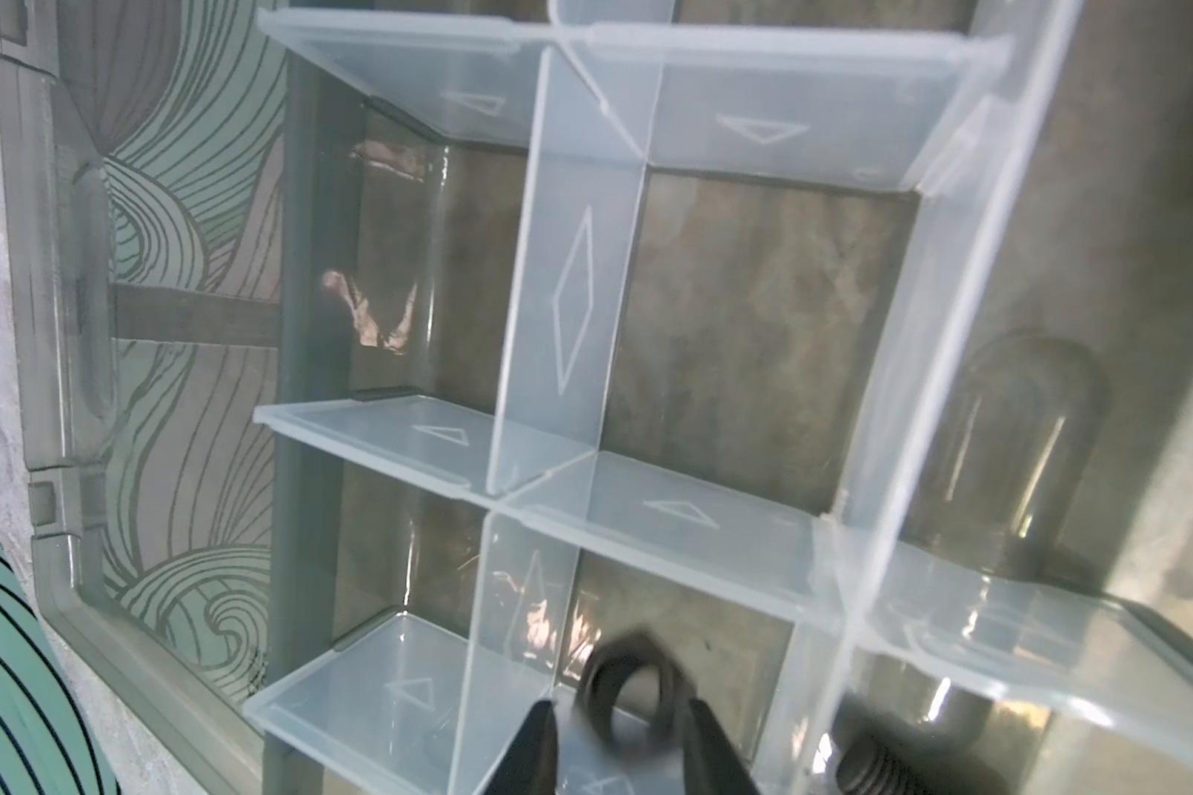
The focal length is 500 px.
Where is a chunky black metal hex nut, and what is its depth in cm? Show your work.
Location: (631, 653)
Edges: (590, 725), (679, 666)
Size in the image = √((679 − 590)² + (725 − 666)²) = 107 px
True size ≈ 3.0 cm
Depth = focal length × true size ÷ size in the image = 500 × 3.0 ÷ 107 = 14.0 cm
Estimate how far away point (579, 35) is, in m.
0.07
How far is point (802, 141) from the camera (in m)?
0.09
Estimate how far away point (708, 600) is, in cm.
13.8
